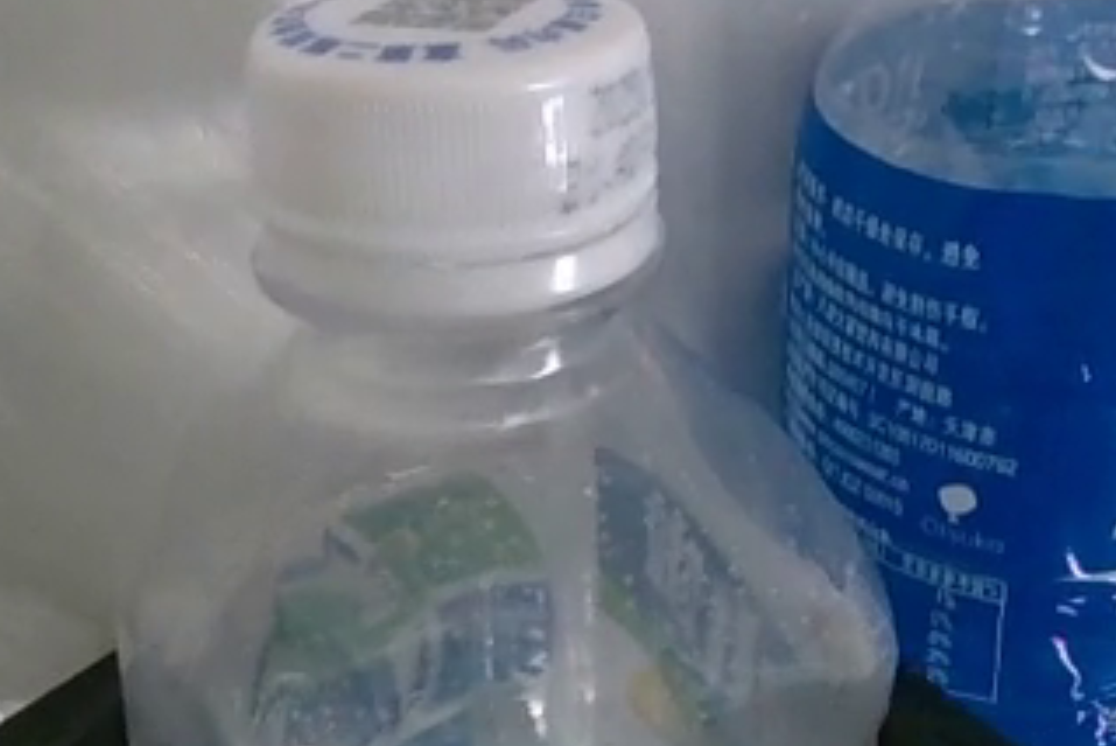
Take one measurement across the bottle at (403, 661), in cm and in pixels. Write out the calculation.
Physical size ≈ 6.6 cm
Opposite edges: (124, 661), (890, 661)
Size in pixels = 890 - 124 = 766 px
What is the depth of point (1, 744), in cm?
11.1
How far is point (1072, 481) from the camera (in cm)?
12.9
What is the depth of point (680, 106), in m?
0.151
